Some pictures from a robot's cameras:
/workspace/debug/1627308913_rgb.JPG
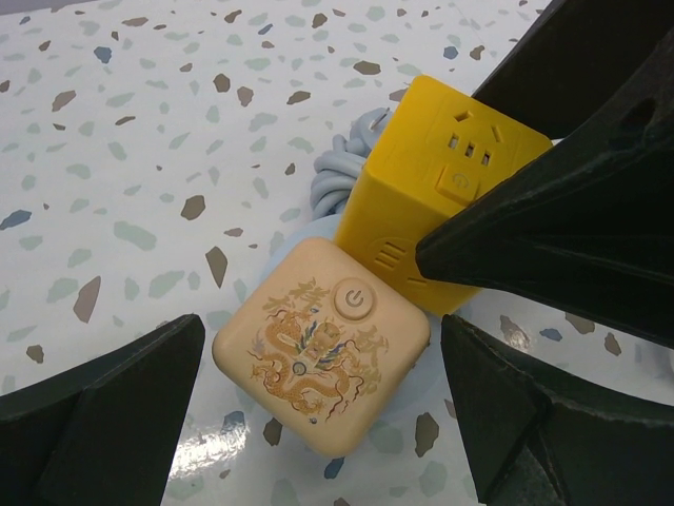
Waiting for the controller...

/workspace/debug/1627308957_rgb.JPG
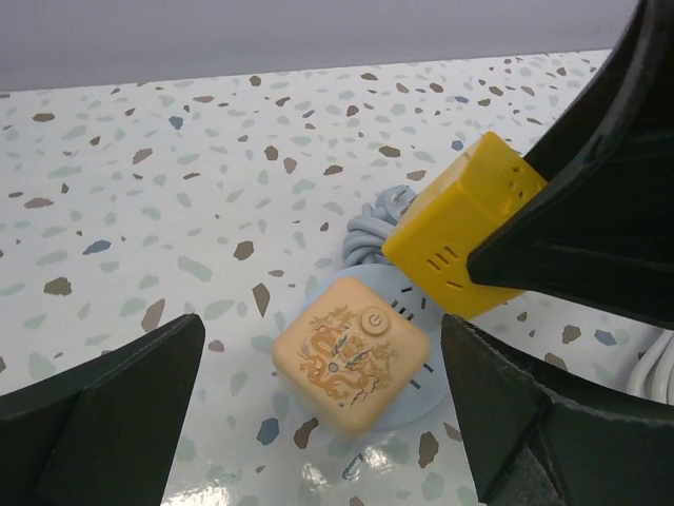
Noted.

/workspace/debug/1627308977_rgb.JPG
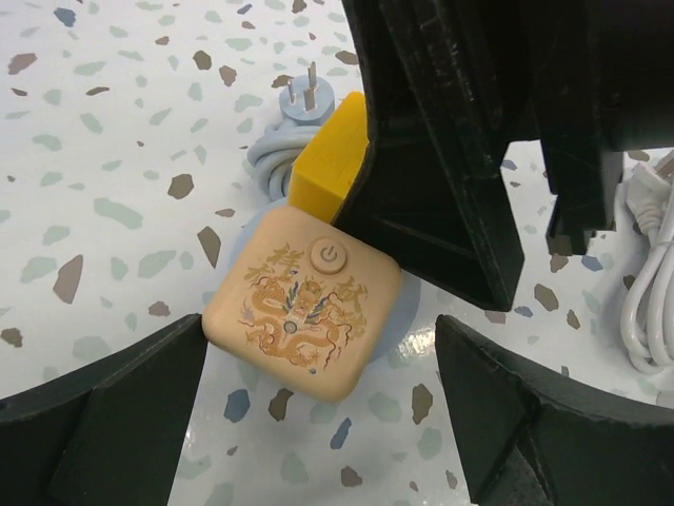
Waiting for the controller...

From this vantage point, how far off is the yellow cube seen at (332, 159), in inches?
~6.5 in
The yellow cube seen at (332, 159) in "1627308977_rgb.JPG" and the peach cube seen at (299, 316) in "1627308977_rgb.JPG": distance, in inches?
~2.6 in
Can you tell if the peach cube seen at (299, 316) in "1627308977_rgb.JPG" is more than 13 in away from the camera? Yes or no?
no
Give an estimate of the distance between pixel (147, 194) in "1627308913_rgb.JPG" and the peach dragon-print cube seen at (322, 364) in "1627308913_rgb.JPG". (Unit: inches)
~7.7 in
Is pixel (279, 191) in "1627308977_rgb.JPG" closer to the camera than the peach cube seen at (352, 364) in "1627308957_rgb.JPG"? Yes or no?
no
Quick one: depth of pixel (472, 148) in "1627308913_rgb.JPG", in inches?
~5.6 in
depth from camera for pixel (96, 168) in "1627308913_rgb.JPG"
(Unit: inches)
~10.7 in
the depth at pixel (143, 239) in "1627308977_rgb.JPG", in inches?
~9.2 in
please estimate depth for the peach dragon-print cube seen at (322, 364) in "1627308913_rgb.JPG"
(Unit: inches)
~5.1 in
